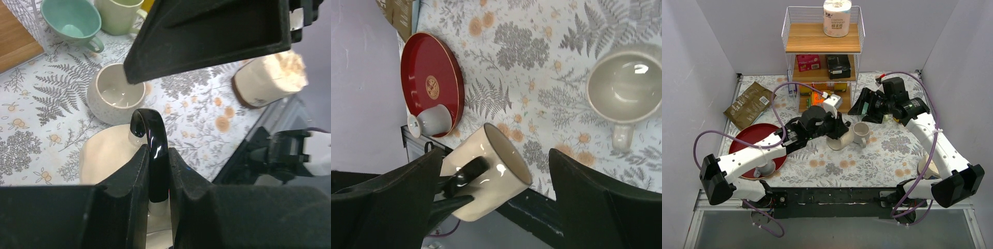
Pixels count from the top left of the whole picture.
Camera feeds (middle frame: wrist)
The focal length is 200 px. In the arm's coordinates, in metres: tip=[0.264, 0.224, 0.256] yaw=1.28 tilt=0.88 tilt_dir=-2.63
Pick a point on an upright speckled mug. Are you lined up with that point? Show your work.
Upright speckled mug: pixel (625, 85)
Going straight down, the gripper lands at: (597, 103)
Error right in the picture ~ 0.035 m
Error up in the picture ~ 0.031 m
Picture right, in the arm's axes = (cos(yaw), sin(yaw)) = (cos(1.28), sin(1.28)) = (0.287, 0.958)
Picture up, in the arm's axes = (-sin(yaw), cos(yaw)) = (-0.958, 0.287)
Move = error right * picture right + error up * picture up = 0.035 * (0.287, 0.958) + 0.031 * (-0.958, 0.287) = (-0.020, 0.042) m
New position = tip + move = (0.264, 0.224) + (-0.020, 0.042) = (0.244, 0.266) m
Distance to move = sqrt((-0.020)**2 + 0.042**2) = 0.047 m
Lined up (within 0.02 m)? 0.047 >= 0.02, so no
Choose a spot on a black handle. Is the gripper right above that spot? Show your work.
Black handle: pixel (473, 170)
Going straight down, the gripper lands at: (597, 103)
Error right in the picture ~ -0.026 m
Error up in the picture ~ -0.025 m
Picture right, in the arm's axes = (cos(yaw), sin(yaw)) = (cos(1.28), sin(1.28)) = (0.287, 0.958)
Picture up, in the arm's axes = (-sin(yaw), cos(yaw)) = (-0.958, 0.287)
Move = error right * picture right + error up * picture up = -0.026 * (0.287, 0.958) + (-0.025) * (-0.958, 0.287) = (0.016, -0.032) m
New position = tip + move = (0.264, 0.224) + (0.016, -0.032) = (0.280, 0.192) m
Distance to move = sqrt(0.016**2 + (-0.032)**2) = 0.036 m
Lined up (within 0.02 m)? 0.036 >= 0.02, so no
